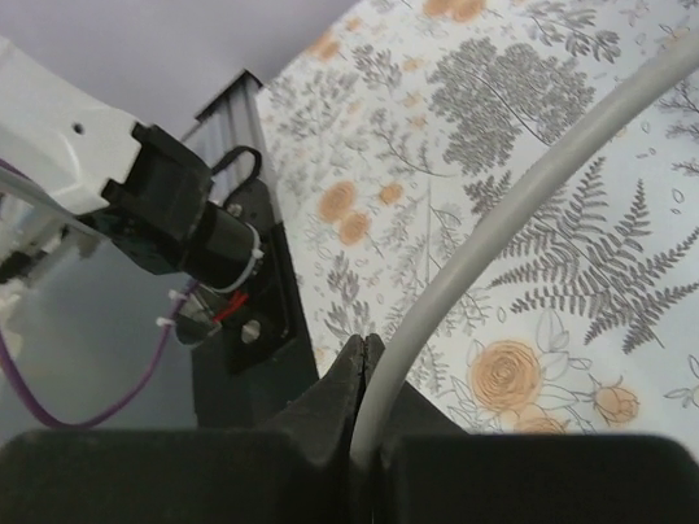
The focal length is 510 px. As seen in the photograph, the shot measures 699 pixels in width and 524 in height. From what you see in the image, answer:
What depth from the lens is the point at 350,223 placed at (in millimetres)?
404

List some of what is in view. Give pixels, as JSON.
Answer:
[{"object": "thin grey cable", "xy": [537, 184]}]

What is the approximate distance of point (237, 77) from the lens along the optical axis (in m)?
0.66

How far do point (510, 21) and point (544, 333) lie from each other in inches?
10.44

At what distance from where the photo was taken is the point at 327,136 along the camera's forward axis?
1.584 feet

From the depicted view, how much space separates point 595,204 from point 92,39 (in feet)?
1.87

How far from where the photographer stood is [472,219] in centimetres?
33.1

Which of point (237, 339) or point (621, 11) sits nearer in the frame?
point (621, 11)

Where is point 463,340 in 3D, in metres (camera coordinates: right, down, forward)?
(0.067, 0.046, 0.294)

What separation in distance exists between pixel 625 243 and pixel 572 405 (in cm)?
9.0

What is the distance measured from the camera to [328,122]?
19.42 inches

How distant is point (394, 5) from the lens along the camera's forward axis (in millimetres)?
521

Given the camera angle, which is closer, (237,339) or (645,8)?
(645,8)

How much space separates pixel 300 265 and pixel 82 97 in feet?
0.62

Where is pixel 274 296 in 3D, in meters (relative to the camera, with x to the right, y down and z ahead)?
(-0.060, 0.028, 0.411)

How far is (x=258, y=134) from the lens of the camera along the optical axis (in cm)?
57.0

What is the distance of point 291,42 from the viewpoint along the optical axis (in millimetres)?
638

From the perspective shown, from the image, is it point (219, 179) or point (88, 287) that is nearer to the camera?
point (219, 179)
